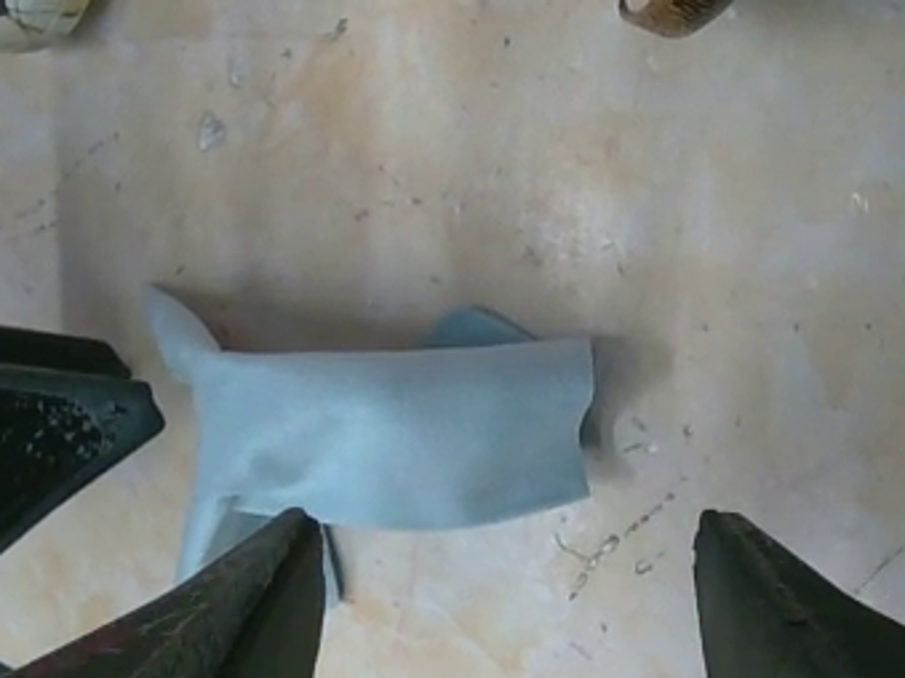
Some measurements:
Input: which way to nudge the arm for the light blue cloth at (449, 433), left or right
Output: left
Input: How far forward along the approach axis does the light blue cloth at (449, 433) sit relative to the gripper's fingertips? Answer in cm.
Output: roughly 3 cm
